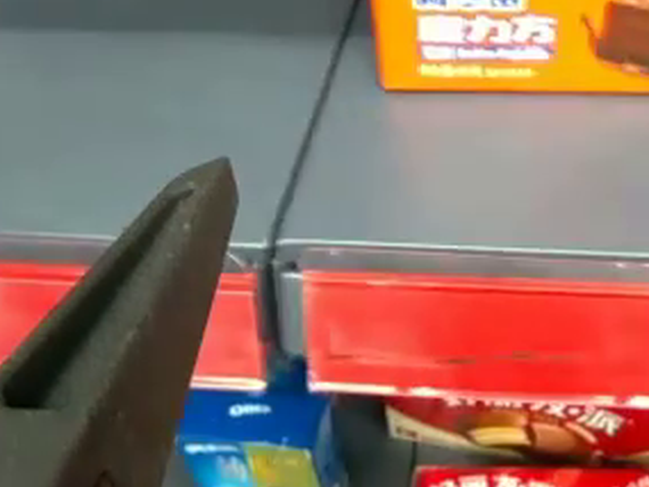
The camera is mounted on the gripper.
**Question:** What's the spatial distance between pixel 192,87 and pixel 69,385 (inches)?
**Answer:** 9.7 in.

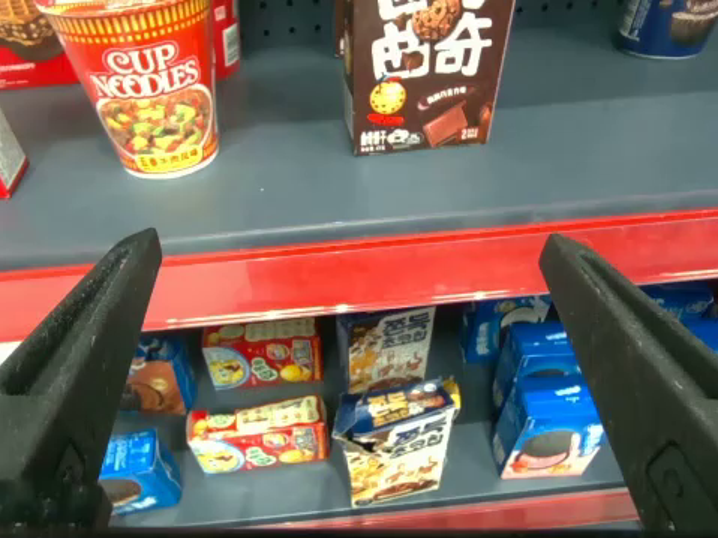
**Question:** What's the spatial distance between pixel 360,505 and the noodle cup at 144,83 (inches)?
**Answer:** 19.0 in.

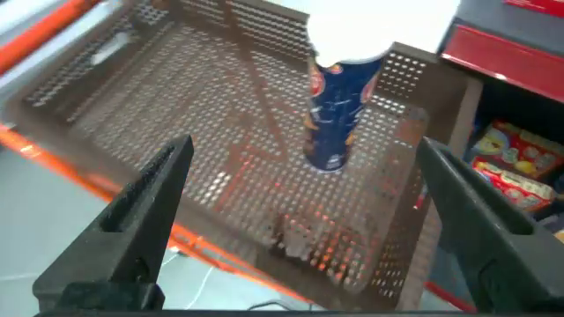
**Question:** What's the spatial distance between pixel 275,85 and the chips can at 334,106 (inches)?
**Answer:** 8.0 in.

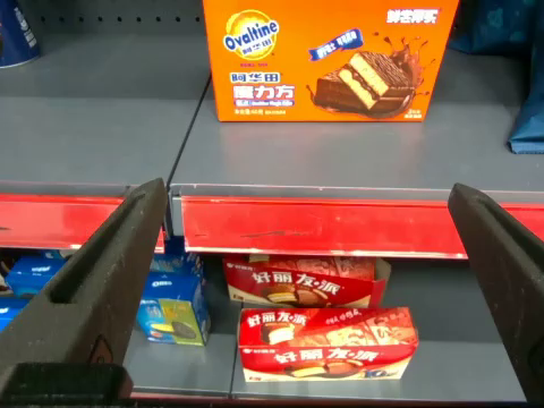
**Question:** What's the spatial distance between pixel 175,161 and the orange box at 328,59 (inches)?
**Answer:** 5.8 in.

